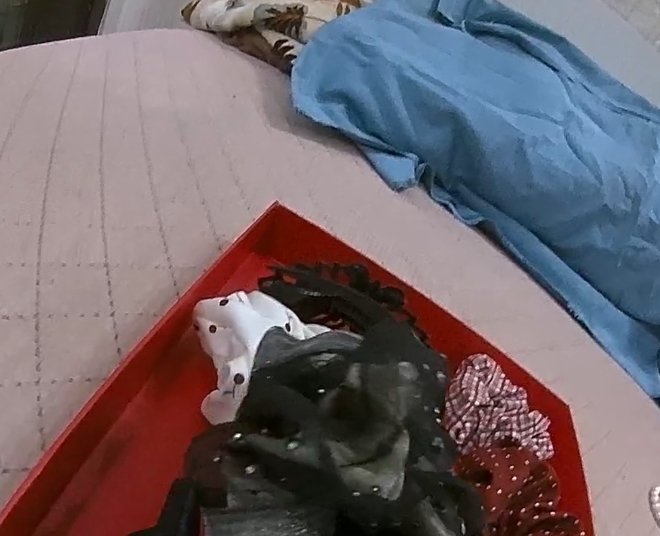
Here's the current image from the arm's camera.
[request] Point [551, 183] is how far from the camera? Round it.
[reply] ~0.56 m
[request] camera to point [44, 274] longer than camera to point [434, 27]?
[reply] no
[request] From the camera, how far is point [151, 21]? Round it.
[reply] ~0.97 m
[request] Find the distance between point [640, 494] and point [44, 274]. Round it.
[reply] ~0.49 m
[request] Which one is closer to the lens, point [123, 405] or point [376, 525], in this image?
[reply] point [376, 525]
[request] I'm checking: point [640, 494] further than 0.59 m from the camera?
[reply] no
